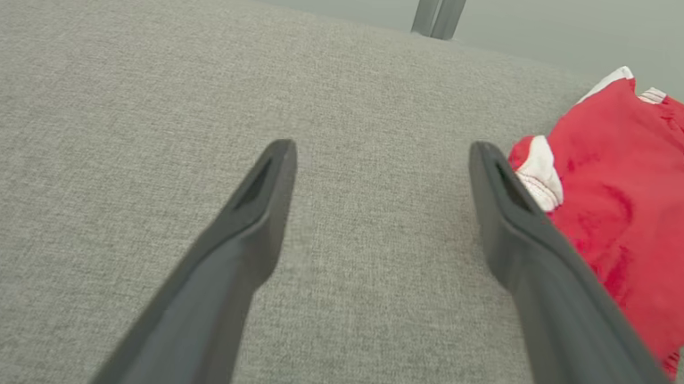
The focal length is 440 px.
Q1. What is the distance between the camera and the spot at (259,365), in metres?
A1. 0.179 m.

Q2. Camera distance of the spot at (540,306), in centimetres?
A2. The camera is 7.3 cm from the spot at (540,306).

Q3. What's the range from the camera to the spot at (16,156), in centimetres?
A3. About 22.5 cm.

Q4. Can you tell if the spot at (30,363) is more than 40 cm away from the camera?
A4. no

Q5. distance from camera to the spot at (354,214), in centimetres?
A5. Looks like 23.1 cm.

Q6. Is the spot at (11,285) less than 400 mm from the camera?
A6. yes

